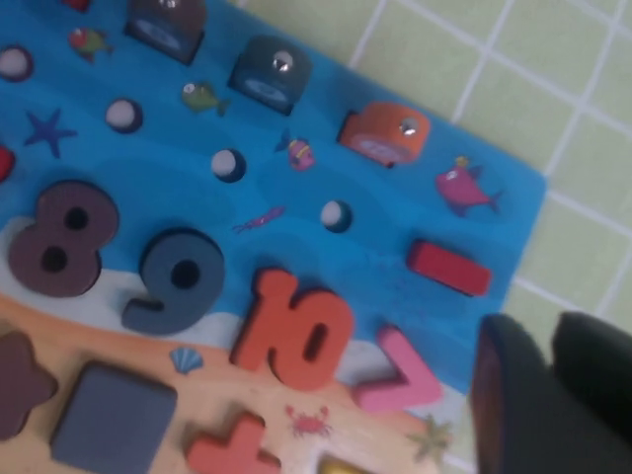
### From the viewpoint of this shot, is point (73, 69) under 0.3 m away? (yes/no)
yes

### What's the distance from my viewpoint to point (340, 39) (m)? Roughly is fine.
The depth is 0.24 m.

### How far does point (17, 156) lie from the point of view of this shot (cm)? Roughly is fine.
I'd say 20 cm.

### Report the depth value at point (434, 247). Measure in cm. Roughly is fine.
That's 23 cm.

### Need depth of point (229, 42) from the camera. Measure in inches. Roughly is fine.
About 9 in from the camera.

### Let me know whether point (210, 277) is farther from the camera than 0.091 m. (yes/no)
yes

